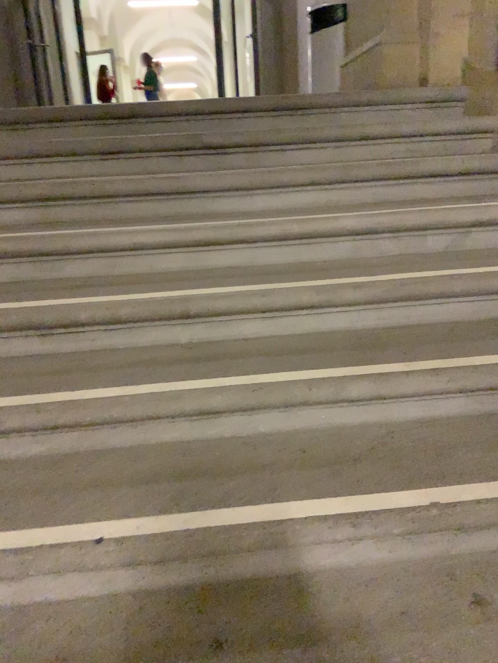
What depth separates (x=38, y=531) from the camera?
42.1 inches

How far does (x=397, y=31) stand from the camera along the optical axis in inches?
108

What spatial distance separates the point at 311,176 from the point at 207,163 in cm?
42

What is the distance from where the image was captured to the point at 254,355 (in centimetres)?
154

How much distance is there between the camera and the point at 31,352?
5.13 feet

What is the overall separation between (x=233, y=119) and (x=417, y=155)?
2.71 feet

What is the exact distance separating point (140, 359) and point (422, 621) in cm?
92

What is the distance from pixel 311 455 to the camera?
51.6 inches

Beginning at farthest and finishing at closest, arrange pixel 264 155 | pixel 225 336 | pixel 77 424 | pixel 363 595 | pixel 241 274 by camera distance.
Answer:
pixel 264 155
pixel 241 274
pixel 225 336
pixel 77 424
pixel 363 595

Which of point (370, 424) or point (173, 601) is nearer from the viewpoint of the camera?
point (173, 601)

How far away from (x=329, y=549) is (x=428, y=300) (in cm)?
84

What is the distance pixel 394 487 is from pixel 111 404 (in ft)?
2.19

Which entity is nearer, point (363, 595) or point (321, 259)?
point (363, 595)

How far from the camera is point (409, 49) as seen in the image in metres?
2.71

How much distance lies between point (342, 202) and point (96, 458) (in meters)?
1.29

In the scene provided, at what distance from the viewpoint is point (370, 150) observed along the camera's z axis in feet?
7.70

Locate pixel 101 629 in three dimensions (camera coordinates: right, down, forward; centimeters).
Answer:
(-28, 58, 104)

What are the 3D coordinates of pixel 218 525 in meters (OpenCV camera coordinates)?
(-0.06, 0.39, 1.08)

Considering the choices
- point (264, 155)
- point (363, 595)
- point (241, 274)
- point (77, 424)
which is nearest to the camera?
point (363, 595)

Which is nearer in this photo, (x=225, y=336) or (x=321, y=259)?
(x=225, y=336)

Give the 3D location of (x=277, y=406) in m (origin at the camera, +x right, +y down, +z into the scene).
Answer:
(0.07, 0.20, 1.37)

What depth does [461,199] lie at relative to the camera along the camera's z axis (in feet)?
6.99

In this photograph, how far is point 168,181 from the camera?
2.11 metres
